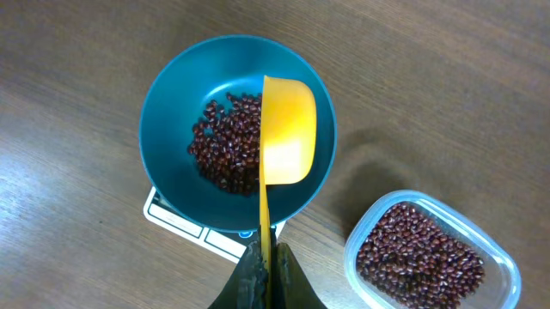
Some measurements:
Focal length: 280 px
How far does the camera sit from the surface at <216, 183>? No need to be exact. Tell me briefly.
Maybe 29 cm.

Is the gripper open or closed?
The gripper is closed on a handle.

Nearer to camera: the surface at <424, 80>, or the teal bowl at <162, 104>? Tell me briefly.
The teal bowl at <162, 104>, it seems.

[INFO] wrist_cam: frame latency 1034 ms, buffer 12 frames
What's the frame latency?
The frame latency is 1034 ms.

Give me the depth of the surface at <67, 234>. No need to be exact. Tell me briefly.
Roughly 33 cm.

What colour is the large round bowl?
The large round bowl is teal.

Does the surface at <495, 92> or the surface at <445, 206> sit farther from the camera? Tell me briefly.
The surface at <495, 92>, it's more distant.

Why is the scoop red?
It's yellow, not red.

